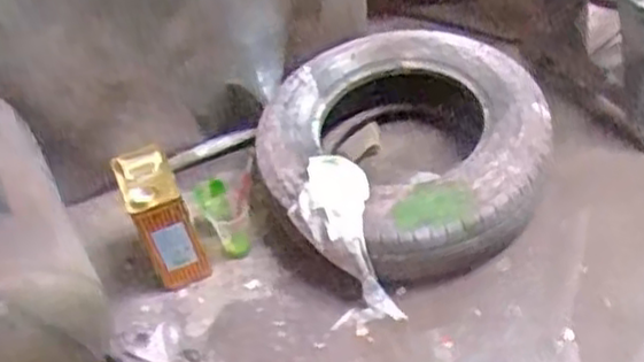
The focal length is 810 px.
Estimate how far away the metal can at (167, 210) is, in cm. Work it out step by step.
Edges: (133, 153), (188, 286)
Real size ≈ 28.8 cm
Apparent size = √((188 - 133)² + (286 - 153)²) = 144 px
Distance from the camera = focal length · real size / apparent size = 810 · 28.8 / 144 = 162.0 cm
